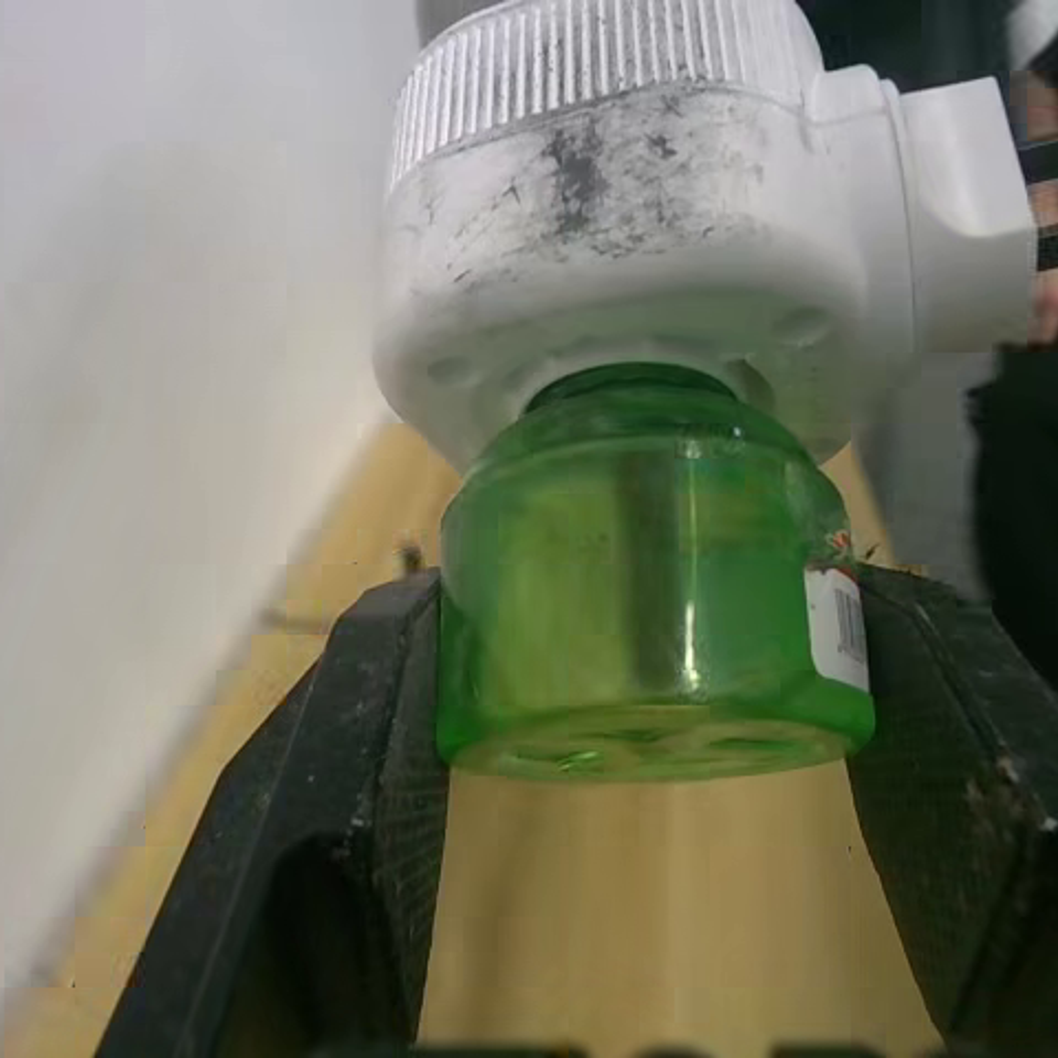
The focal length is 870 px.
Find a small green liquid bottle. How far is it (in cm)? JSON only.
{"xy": [653, 616], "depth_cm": 6.8}
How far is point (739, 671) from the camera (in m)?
0.067
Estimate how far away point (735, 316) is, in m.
0.077
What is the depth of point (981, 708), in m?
0.064
